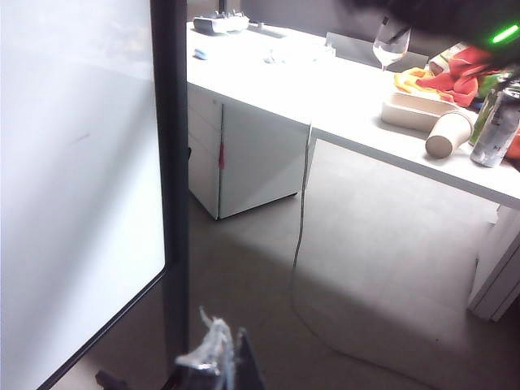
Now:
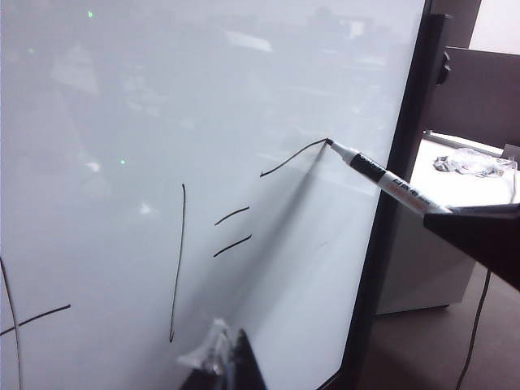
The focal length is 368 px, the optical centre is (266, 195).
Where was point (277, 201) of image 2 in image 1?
out of view
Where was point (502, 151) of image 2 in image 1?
[325, 39]
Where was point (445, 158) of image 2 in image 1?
[273, 50]
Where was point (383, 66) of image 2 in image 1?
out of view
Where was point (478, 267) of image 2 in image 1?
[319, 156]
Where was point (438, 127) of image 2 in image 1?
[268, 19]
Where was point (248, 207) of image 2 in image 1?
out of view
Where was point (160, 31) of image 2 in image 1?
out of view
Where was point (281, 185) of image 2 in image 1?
out of view
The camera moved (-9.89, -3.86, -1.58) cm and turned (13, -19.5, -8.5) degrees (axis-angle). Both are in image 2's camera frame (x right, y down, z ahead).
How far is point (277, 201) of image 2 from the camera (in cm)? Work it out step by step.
In image 1: out of view, so can't triangulate
Depth by eye: about 30.8 cm
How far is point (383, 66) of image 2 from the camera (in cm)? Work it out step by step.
In image 1: out of view, so can't triangulate
Depth by eye: about 34.7 cm
